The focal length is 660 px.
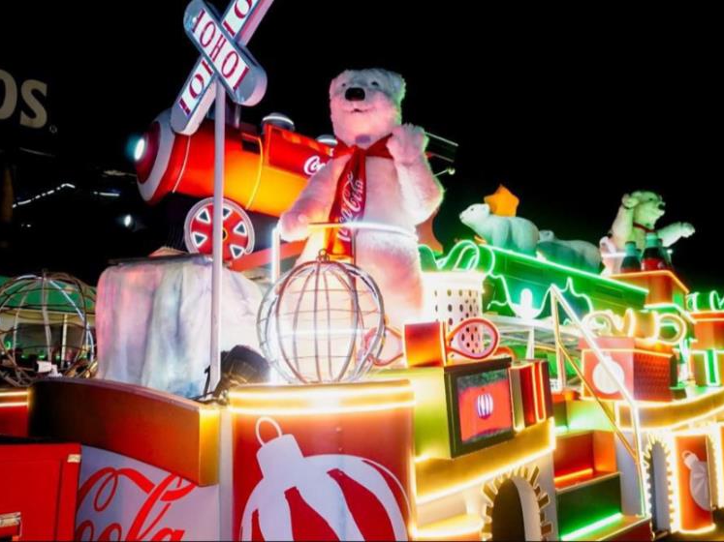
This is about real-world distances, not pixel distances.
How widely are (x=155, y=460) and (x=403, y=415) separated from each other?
1.33 meters

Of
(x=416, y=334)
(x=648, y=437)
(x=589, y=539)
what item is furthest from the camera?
(x=648, y=437)

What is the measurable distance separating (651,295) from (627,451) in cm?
425

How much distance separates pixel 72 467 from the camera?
144 inches

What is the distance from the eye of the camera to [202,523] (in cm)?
327

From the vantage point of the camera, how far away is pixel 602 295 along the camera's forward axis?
849cm

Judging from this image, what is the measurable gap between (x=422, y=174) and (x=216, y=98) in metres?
1.98

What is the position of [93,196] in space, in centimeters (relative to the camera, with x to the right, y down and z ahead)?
(-691, -191, 1677)

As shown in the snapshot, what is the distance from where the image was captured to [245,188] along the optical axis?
730 cm

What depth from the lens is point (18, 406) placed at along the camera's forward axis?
187 inches

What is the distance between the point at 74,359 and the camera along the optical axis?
5.30 metres

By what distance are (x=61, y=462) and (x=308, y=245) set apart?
2.65m

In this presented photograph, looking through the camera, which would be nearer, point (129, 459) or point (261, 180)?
point (129, 459)

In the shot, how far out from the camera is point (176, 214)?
7.15 metres

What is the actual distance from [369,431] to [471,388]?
3.55ft

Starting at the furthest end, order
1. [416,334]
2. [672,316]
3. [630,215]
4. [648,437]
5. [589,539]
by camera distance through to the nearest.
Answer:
1. [630,215]
2. [672,316]
3. [648,437]
4. [589,539]
5. [416,334]

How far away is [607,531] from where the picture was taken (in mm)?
5218

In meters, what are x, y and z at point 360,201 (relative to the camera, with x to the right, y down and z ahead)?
(-0.02, -0.57, 5.47)

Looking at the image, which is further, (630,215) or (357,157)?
(630,215)

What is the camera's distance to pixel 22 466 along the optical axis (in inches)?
135

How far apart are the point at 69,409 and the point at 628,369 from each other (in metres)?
4.68

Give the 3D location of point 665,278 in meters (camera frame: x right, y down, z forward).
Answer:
(4.28, 0.10, 9.59)

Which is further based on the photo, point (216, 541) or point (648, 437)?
point (648, 437)
